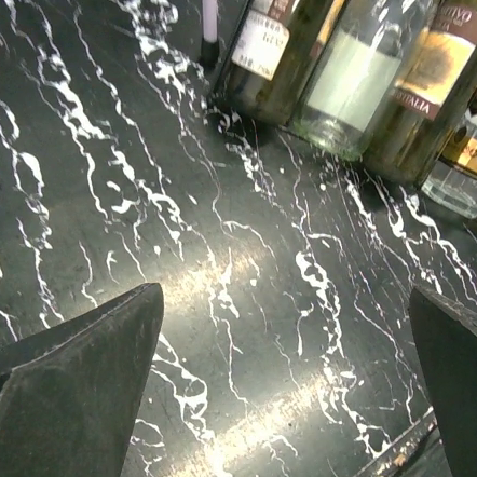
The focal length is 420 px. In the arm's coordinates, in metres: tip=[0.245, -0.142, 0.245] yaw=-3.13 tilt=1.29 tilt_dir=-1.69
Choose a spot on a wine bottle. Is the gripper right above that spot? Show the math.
Wine bottle: at (475, 21)
Going straight down, the gripper lands at: (173, 361)
Offset right in the image: about 0.210 m
Offset up in the image: about 0.293 m
Image right, in the arm's axes = (cos(yaw), sin(yaw)) = (cos(-3.13), sin(-3.13)) = (-1.000, -0.012)
Image up, in the arm's axes = (-sin(yaw), cos(yaw)) = (0.012, -1.000)
Move = offset right * image right + offset up * image up = 0.210 * (-1.000, -0.012) + 0.293 * (0.012, -1.000) = (-0.206, -0.296) m
Target = tip + move = (0.245, -0.142) + (-0.206, -0.296) = (0.039, -0.438) m
Length of the move = sqrt((-0.206)^2 + (-0.296)^2) = 0.361 m
Lined up (within 0.02 m)? 0.361 >= 0.02, so no
